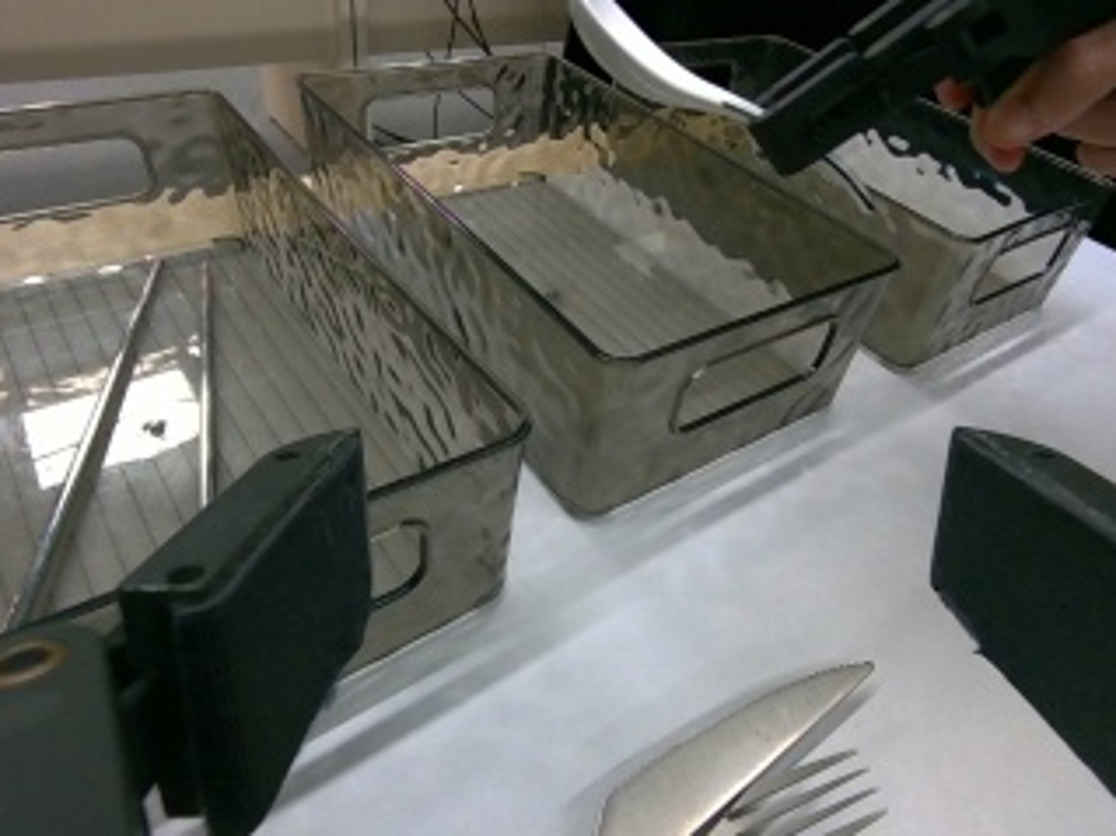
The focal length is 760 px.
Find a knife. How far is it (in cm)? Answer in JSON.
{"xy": [729, 774], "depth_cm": 21.3}
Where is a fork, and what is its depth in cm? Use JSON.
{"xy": [816, 802], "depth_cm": 21.6}
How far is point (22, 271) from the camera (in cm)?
33.9
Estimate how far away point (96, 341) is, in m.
0.317
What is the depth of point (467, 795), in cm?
20.5
